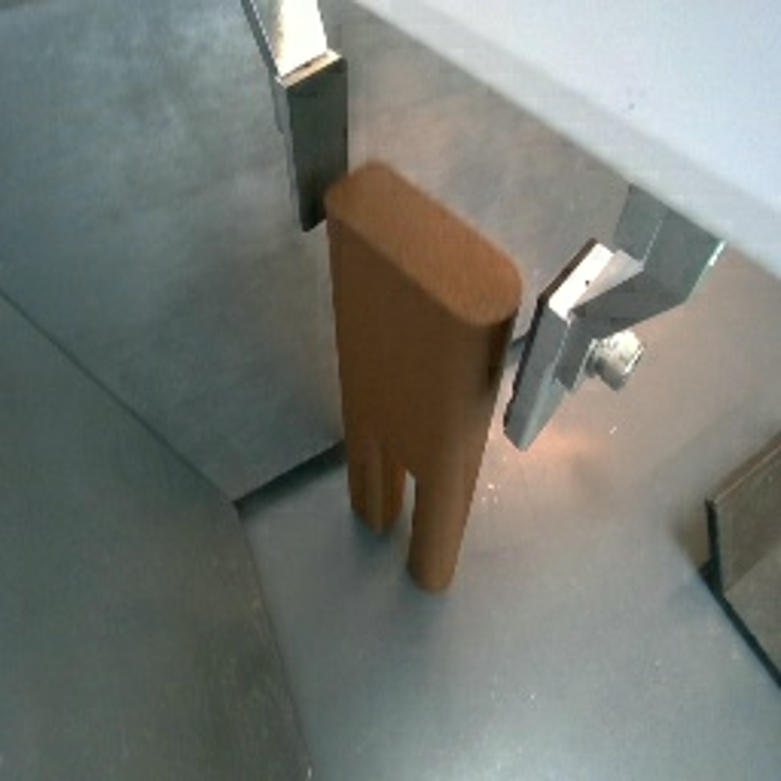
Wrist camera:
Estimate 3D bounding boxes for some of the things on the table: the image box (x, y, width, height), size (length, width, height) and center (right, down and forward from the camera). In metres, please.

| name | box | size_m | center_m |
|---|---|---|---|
| brown wooden block | [326, 165, 196, 424] | [0.061, 0.023, 0.151] | [0.008, 0.015, 0.194] |

